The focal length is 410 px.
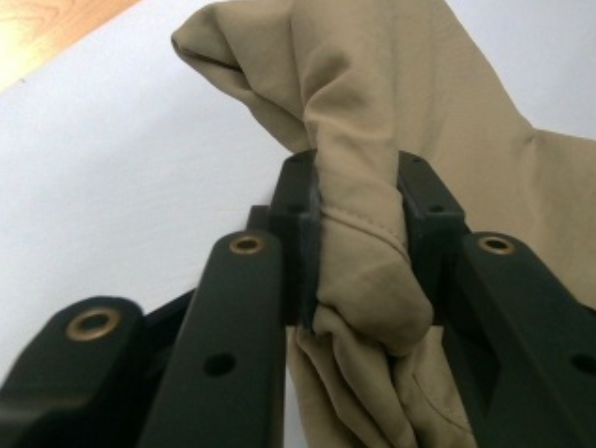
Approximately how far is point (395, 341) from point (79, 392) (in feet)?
0.20

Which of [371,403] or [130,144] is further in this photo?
[130,144]

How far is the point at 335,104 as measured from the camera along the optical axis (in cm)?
10.9

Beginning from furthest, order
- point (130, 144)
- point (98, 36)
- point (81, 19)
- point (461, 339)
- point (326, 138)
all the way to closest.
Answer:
1. point (81, 19)
2. point (98, 36)
3. point (130, 144)
4. point (326, 138)
5. point (461, 339)

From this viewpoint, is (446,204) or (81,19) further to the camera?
(81,19)

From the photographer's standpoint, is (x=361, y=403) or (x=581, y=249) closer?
(x=361, y=403)

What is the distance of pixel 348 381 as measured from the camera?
90mm

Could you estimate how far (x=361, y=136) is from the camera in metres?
0.10

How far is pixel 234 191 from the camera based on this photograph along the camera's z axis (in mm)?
209

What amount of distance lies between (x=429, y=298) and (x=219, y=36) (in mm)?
113

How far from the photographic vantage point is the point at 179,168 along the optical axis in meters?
0.21

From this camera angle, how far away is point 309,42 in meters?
0.12

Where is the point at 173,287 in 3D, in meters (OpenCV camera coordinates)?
(-0.055, 0.028, 0.186)

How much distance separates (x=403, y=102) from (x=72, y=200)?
0.523ft

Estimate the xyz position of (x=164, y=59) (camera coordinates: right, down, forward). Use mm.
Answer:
(-77, -95, 241)

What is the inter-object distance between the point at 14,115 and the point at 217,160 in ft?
0.35

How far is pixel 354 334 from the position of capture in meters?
0.09

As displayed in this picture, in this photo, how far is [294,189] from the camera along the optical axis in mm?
95

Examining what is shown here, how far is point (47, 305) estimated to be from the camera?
0.588ft

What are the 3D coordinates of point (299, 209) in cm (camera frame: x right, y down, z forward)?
(0.1, -0.3, 8.7)

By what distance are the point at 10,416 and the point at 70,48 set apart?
24.9 centimetres

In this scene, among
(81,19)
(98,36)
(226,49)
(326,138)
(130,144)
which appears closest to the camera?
(326,138)

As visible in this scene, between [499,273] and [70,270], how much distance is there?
7.07 inches
